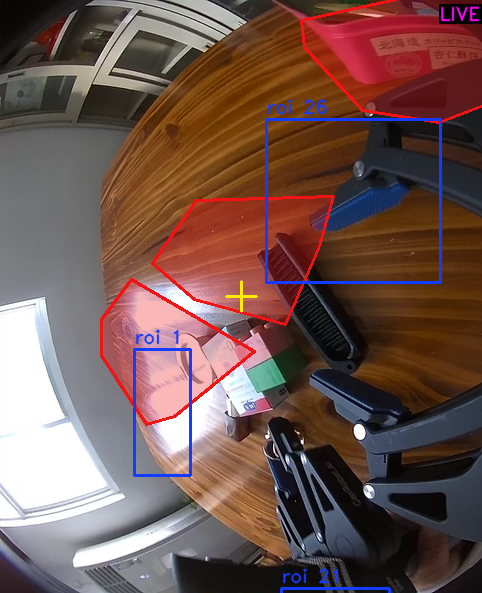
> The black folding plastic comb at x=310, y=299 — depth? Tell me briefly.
About 13.9 centimeters from the camera.
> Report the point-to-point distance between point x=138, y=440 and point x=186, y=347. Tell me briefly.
roughly 130.1 centimeters
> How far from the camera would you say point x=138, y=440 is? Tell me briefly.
Depth: 106.1 centimeters.
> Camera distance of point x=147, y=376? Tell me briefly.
40.8 centimeters, roughly.
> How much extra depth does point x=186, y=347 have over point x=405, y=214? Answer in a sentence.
It's 13.5 centimeters farther away.
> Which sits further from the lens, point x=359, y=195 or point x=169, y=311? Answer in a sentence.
The more distant is point x=169, y=311.
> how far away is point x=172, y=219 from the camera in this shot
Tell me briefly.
About 25.4 centimeters from the camera.
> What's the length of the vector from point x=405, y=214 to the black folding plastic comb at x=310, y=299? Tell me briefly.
Close to 8.0 centimeters.
